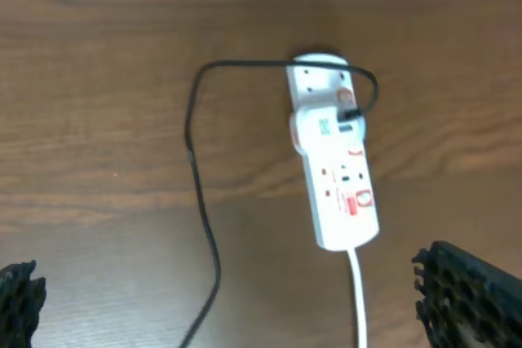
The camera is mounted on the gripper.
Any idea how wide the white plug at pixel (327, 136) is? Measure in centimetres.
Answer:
The physical width of the white plug at pixel (327, 136) comes out to 6.7 centimetres.
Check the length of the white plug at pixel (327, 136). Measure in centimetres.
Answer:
Along its longest axis, the white plug at pixel (327, 136) measures 19.3 centimetres.
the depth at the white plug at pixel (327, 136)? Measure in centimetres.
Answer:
Along the camera's viewing axis, the white plug at pixel (327, 136) is 40.9 centimetres out.
